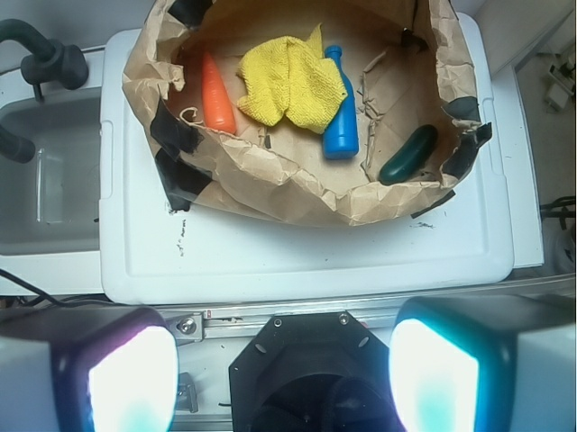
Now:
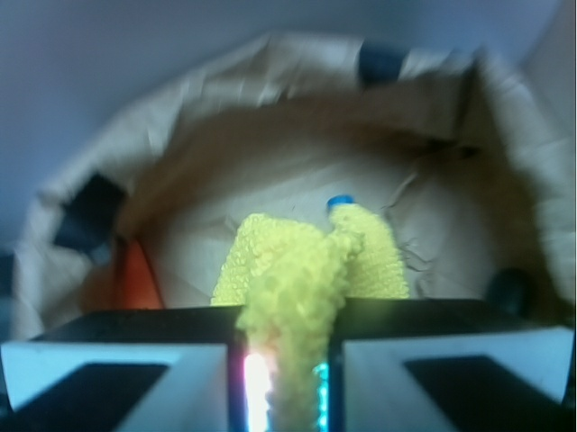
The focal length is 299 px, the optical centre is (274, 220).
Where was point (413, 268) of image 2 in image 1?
[369, 116]
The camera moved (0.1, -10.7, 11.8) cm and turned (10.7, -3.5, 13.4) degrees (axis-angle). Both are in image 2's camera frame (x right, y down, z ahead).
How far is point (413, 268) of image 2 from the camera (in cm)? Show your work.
Match in image 1: (369, 116)
Lens distortion: small
With the camera's turn undone = (369, 116) rotated by (-10.7, 3.5, -13.4) degrees = (364, 153)
Parallax in y = 153 - 268 = -115 px
Pixels from centre = 153 - 220 = -67 px
Depth = (focal length · move down - pixels from centre · move ahead) / parallax = (299 · (-10.7) - (-67) · 11.8) / (-115) = (-3199.3 - (-790.6)) / (-115) = -2408.7 / (-115) = 20.9 cm
